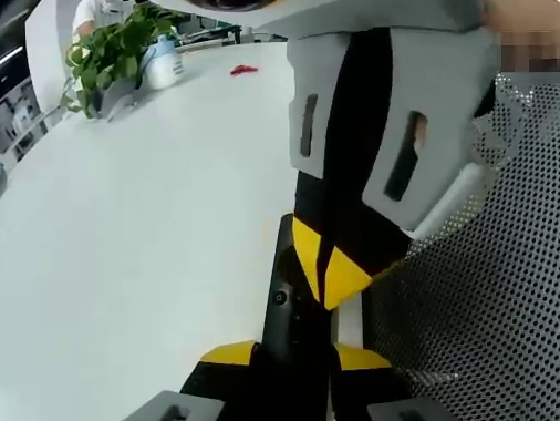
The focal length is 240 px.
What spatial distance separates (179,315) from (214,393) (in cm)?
10.2

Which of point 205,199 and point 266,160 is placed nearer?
point 205,199

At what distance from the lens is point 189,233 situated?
197 millimetres

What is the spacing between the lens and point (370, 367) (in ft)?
0.24

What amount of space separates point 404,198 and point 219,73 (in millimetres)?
656

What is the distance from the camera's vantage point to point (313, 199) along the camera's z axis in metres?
0.11

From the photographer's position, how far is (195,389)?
0.205 feet

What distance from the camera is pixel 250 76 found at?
0.51 metres

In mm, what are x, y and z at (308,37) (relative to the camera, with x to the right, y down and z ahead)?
(11, -76, 81)

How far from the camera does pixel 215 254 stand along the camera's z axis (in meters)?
0.18

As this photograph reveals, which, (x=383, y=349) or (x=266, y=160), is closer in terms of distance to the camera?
(x=383, y=349)

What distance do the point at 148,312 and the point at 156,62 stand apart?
624 mm

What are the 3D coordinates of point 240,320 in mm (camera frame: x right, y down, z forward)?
(-28, 75, 147)

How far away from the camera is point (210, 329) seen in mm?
142

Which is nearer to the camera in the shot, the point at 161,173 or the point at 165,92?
the point at 161,173

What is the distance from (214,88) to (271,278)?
1.531 ft

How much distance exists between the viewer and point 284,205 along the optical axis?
0.21 meters

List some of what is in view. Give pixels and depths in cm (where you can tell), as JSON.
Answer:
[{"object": "leafy plant", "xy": [113, 53]}, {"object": "black remote control", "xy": [287, 314], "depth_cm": 13.9}, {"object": "person", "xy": [107, 2]}, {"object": "white pot", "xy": [163, 62], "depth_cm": 48.2}, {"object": "white table", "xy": [130, 253], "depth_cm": 18.4}]
